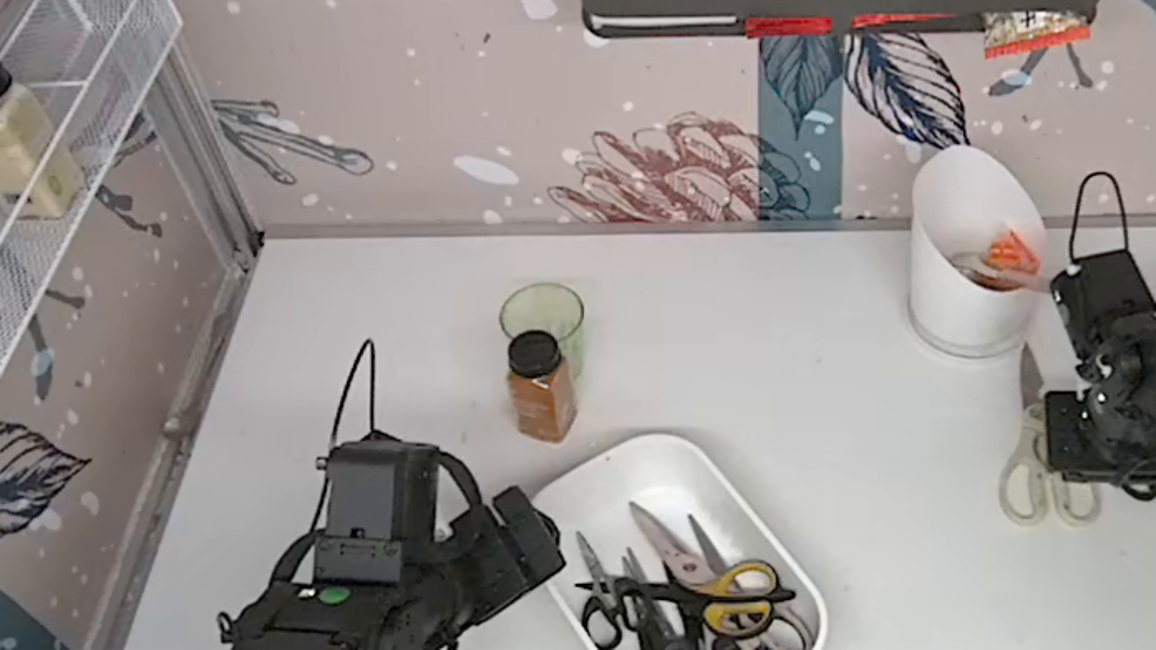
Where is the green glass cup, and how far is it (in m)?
(536, 307), 1.097 m
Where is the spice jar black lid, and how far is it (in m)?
(0, 126), 0.744 m
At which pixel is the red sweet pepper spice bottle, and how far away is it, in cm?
(543, 385), 101.4 cm
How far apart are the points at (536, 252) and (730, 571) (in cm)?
44.5
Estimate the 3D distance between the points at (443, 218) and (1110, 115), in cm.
69.2
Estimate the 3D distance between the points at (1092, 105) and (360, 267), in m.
0.754
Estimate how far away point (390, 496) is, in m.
0.676
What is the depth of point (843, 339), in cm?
113.9
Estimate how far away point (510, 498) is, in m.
0.818
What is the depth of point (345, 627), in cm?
61.2
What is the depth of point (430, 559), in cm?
73.9
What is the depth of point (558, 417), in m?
1.053
